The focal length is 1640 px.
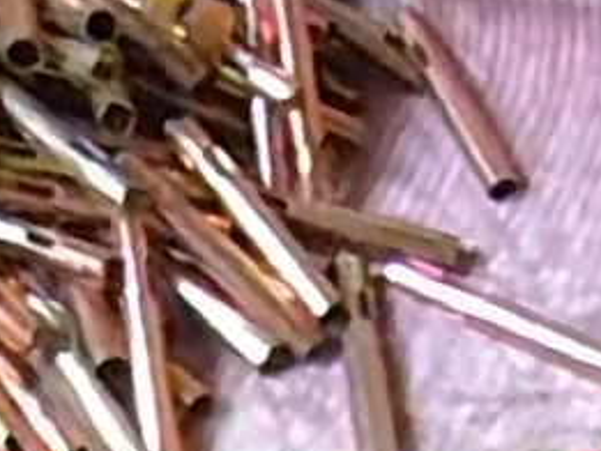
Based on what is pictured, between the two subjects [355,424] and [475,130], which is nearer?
[355,424]

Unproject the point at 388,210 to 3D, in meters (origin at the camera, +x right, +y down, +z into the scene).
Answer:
(0.029, -0.005, 0.546)

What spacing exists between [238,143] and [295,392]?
0.105 metres

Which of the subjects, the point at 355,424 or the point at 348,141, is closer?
the point at 355,424

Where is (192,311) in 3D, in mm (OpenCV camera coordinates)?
(-34, 27, 514)

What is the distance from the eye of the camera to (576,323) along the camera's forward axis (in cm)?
50.0

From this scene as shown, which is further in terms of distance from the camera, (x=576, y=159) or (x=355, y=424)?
(x=576, y=159)

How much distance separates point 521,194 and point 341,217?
6.1 centimetres

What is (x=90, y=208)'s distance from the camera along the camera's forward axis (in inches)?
20.29

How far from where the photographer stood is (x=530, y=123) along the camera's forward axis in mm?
566

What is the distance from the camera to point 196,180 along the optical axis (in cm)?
53.2

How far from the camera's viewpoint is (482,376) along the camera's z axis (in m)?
0.489

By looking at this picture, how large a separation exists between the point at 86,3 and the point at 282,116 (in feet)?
0.241

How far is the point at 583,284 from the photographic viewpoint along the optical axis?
1.677ft

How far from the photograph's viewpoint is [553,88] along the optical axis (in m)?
0.572

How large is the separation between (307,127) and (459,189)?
0.179ft

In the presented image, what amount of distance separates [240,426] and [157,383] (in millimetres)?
28

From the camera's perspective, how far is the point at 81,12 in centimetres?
53.0

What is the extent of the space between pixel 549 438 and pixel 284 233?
0.105 m

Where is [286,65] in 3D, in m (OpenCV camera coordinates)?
(-0.005, -0.054, 0.549)

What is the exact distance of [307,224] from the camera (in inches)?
20.70
